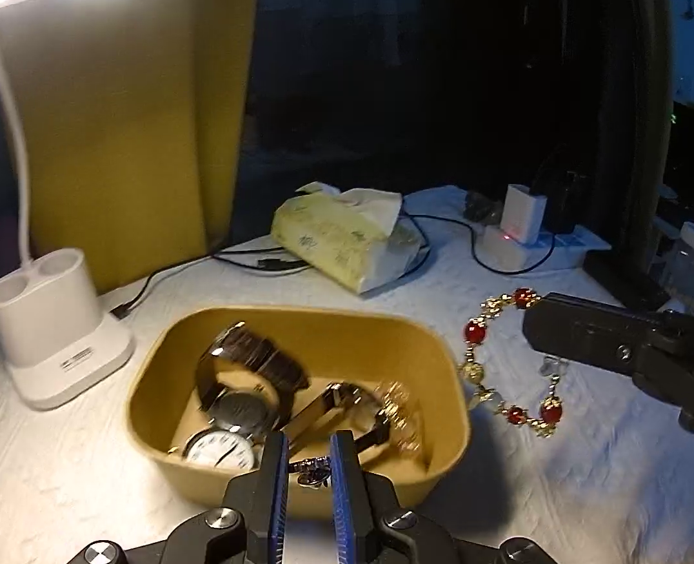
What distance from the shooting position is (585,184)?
0.437 metres

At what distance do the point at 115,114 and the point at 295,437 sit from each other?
0.277m

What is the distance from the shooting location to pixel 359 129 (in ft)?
1.755

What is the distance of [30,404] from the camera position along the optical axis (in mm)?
202

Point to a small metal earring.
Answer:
[313,470]

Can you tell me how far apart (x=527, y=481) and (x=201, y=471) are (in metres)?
0.181

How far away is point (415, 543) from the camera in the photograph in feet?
0.216

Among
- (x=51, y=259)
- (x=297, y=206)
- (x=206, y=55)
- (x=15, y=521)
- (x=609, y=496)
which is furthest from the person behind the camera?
(x=297, y=206)

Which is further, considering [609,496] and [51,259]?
[51,259]

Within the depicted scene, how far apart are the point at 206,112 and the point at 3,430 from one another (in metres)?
0.306

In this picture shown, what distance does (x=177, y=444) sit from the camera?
195 millimetres

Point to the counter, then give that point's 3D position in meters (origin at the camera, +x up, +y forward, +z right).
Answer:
[538, 497], at (-0.118, 0.186, 0.115)

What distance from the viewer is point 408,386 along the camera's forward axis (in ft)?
0.786

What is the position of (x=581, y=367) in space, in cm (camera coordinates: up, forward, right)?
(-6.3, 28.5, 19.8)

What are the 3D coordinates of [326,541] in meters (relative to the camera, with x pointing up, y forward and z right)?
(-0.124, 0.163, -0.008)

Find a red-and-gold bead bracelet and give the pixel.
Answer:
[490,360]

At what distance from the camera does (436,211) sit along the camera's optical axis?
0.542 metres

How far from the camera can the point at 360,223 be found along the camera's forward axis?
0.349 meters

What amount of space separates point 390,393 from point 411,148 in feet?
1.601

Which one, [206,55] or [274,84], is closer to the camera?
[206,55]
